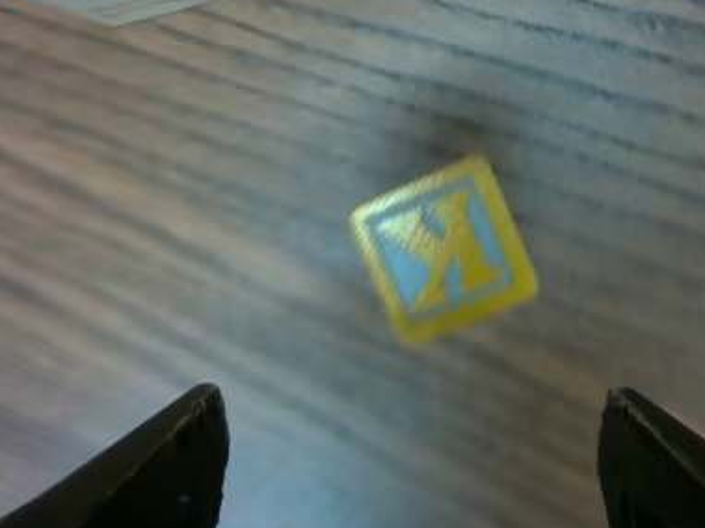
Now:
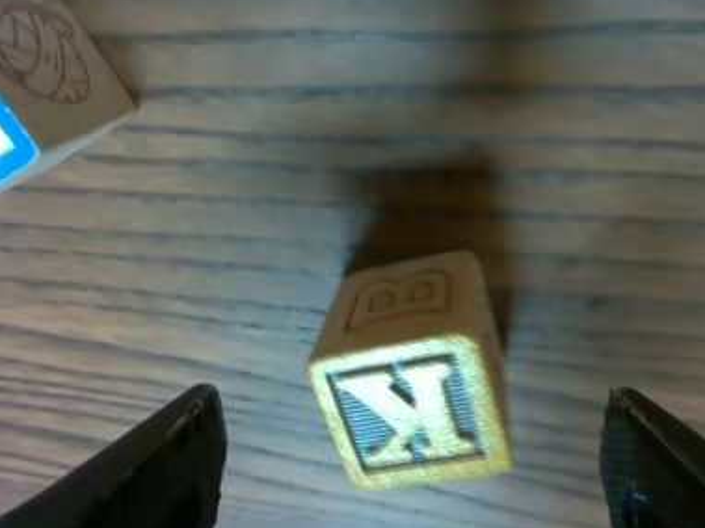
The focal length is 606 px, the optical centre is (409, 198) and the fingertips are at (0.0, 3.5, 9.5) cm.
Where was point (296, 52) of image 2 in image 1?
out of view
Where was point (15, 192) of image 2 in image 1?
[82, 39]
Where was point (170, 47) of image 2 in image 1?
out of view
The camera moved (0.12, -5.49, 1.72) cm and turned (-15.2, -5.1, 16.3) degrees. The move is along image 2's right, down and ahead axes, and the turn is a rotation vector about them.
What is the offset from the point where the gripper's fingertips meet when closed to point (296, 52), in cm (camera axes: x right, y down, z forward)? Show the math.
In image 1: out of view, so can't triangulate
Depth: about 11.2 cm
Right of the camera = (x - centre x) * depth / focal length = (296 - 409) * 11.2 / 606 = -2.1 cm
Down from the camera = (y - centre y) * depth / focal length = (52 - 198) * 11.2 / 606 = -2.7 cm
From the fingertips = (right, down, depth) - fingertips = (-2.1, -2.7, 11.2) - (0.0, 3.5, 9.5) = (-2.1, -6.2, 1.7) cm
Would closing now pinch that exact spot? no
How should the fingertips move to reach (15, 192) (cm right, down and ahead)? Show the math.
In image 1: (82, 39)
Lens distortion: small
With the camera's turn undone = (82, 39) rotated by (15.2, 5.1, -16.3) degrees = (68, -35)
Shift in y = -35 - 192 = -227 px
Pixels from centre = -35 - 198 = -233 px
Depth = (focal length * move down - pixels from centre * move ahead) / shift = (606 * (-5.49) - (-233) * 1.72) / (-227) = (-3326.94 - (-400.76)) / (-227) = -2926.18 / (-227) = 12.9 cm
Right of the camera = (x - centre x) * depth / focal length = (15 - 409) * 12.9 / 606 = -8.4 cm
Down from the camera = (y - centre y) * depth / focal length = (192 - 198) * 12.9 / 606 = -0.1 cm
From the fingertips = (right, down, depth) - fingertips = (-8.4, -0.1, 12.9) - (0.0, 3.5, 9.5) = (-8.4, -3.6, 3.4) cm
Would closing now pinch that exact spot? no
